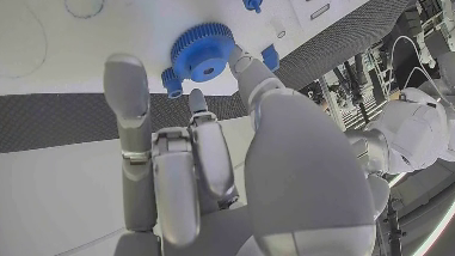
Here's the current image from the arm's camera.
the blue gear at (202, 53) depth estimate	13.0 centimetres.
the blue gear at (202, 53) grip opening	5.7 centimetres.
